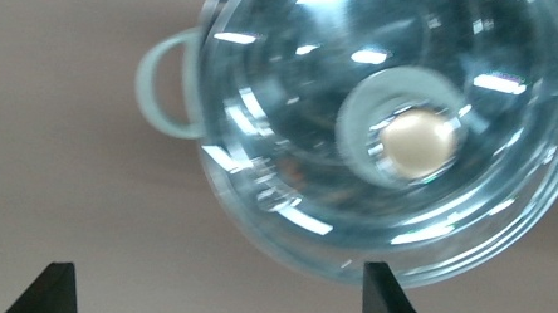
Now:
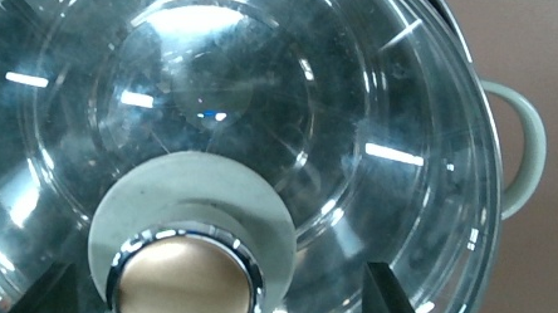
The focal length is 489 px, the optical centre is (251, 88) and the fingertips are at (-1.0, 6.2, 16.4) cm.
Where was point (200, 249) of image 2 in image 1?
[425, 114]
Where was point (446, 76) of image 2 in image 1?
[546, 13]
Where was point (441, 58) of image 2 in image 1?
[543, 1]
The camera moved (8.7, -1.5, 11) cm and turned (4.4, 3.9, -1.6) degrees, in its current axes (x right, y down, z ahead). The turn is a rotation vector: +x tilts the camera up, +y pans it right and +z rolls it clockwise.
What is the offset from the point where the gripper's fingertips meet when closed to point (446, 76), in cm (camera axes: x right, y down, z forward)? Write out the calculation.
In image 1: (546, 13)
Lens distortion: too large to triangulate
Depth by eye ≈ 18.7 cm
Right of the camera = (x − centre x) × depth ÷ focal length = (446 − 251) × 18.7 ÷ 489 = 7.5 cm
Down from the camera = (y − centre y) × depth ÷ focal length = (76 − 88) × 18.7 ÷ 489 = -0.5 cm
From the fingertips = (right, down, depth) − fingertips = (7.5, -0.5, 18.7) − (-1.0, 6.2, 16.4) = (8.5, -6.7, 2.3) cm
Between the fingers? no
